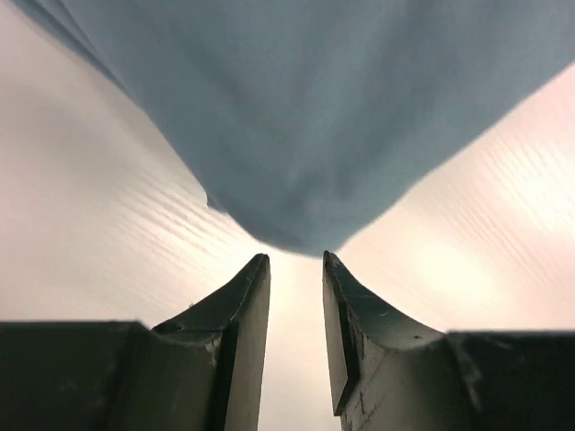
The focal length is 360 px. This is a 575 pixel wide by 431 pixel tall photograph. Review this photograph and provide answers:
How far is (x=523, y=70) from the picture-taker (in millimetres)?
178

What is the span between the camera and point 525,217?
236 millimetres

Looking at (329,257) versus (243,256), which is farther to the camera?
(243,256)

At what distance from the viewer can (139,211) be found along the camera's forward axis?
0.193 meters

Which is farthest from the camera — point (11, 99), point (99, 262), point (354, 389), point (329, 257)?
point (99, 262)

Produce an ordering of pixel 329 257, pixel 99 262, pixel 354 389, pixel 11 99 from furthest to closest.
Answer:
1. pixel 99 262
2. pixel 11 99
3. pixel 329 257
4. pixel 354 389

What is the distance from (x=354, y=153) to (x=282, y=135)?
39 millimetres

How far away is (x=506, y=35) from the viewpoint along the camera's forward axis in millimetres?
168

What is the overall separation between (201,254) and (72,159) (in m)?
0.082

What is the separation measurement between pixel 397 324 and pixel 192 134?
141 mm

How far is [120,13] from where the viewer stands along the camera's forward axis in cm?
15.5

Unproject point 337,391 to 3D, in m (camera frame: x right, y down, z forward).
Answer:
(0.013, 0.045, 0.090)

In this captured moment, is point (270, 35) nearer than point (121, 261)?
Yes

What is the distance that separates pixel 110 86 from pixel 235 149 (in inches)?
2.50

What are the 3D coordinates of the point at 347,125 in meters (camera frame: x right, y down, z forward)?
(0.031, -0.046, 0.185)

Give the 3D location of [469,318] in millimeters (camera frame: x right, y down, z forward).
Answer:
(137, 78, 266)

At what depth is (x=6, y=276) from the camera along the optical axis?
0.195 meters

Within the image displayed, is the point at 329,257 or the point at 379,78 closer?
the point at 329,257

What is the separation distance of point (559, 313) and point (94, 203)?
1.129ft

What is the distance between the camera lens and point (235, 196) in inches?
7.71

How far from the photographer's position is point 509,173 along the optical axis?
0.720ft

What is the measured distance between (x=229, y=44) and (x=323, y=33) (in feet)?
0.144

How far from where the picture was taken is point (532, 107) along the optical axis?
20.4 centimetres
